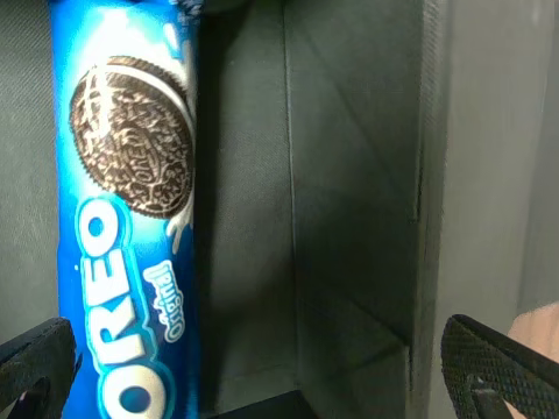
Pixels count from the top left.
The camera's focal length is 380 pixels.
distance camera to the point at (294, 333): 20.3cm
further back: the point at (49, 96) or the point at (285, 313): the point at (285, 313)
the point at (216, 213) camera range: 16.8cm
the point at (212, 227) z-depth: 16.9cm
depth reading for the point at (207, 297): 17.6cm
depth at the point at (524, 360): 7.1cm
